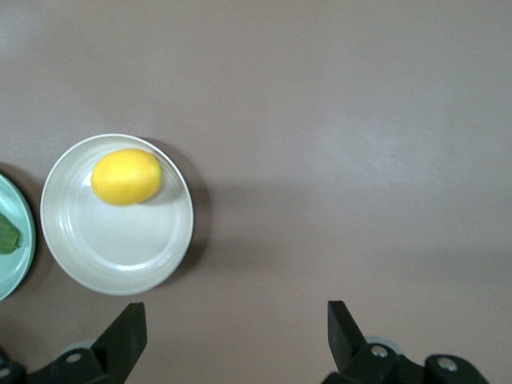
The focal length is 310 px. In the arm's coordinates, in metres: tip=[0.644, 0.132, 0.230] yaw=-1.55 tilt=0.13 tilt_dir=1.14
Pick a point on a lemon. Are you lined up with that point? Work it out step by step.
Lemon: at (126, 176)
Spot straight below the gripper: (269, 230)
Offset right in the picture ~ -0.150 m
Offset up in the picture ~ 0.069 m
Picture right, in the arm's axes = (cos(yaw), sin(yaw)) = (cos(-1.55), sin(-1.55)) = (0.021, -1.000)
Picture up, in the arm's axes = (-sin(yaw), cos(yaw)) = (1.000, 0.021)
Move = offset right * picture right + offset up * picture up = -0.150 * (0.021, -1.000) + 0.069 * (1.000, 0.021) = (0.066, 0.151) m
Goal = tip + move = (0.644, 0.132) + (0.066, 0.151) = (0.710, 0.283) m
Length of the move = sqrt(0.066**2 + 0.151**2) = 0.165 m
Lined up (within 0.02 m)? 0.165 >= 0.02, so no
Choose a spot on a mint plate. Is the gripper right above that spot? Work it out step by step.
Mint plate: at (21, 250)
Spot straight below the gripper: (269, 230)
Offset right in the picture ~ -0.333 m
Offset up in the picture ~ -0.027 m
Picture right, in the arm's axes = (cos(yaw), sin(yaw)) = (cos(-1.55), sin(-1.55)) = (0.021, -1.000)
Picture up, in the arm's axes = (-sin(yaw), cos(yaw)) = (1.000, 0.021)
Move = offset right * picture right + offset up * picture up = -0.333 * (0.021, -1.000) + (-0.027) * (1.000, 0.021) = (-0.034, 0.332) m
Goal = tip + move = (0.644, 0.132) + (-0.034, 0.332) = (0.610, 0.464) m
Length of the move = sqrt((-0.034)**2 + 0.332**2) = 0.334 m
Lined up (within 0.02 m)? 0.334 >= 0.02, so no
